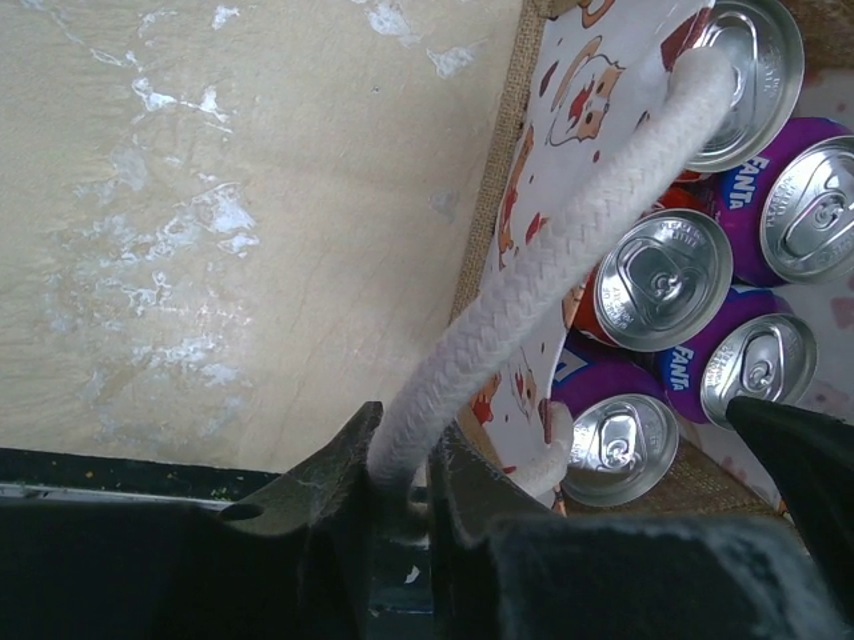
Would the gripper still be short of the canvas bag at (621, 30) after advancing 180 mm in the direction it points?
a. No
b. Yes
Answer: a
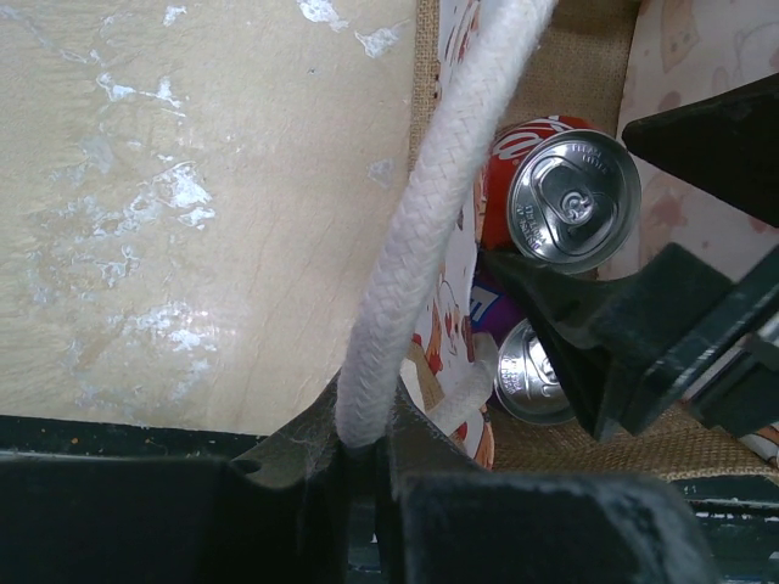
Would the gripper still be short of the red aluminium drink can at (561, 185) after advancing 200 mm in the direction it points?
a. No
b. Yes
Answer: a
